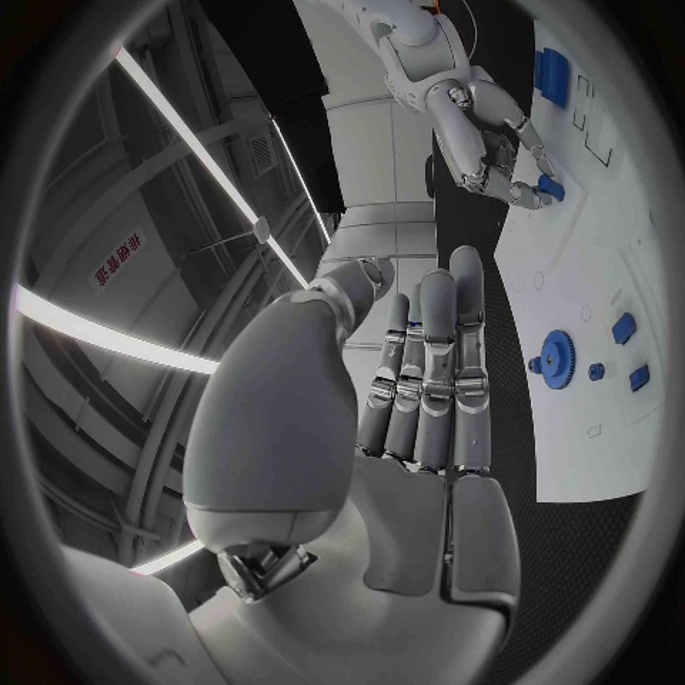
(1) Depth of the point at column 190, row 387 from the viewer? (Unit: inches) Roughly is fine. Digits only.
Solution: 66
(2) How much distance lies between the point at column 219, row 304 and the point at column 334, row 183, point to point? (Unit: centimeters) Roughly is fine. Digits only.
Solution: 180
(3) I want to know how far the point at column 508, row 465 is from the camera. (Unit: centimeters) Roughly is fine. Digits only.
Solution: 23
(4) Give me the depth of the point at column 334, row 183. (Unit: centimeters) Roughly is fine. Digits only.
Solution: 170
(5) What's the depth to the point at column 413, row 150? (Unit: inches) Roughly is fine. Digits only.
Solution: 50
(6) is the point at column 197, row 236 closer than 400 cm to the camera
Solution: yes
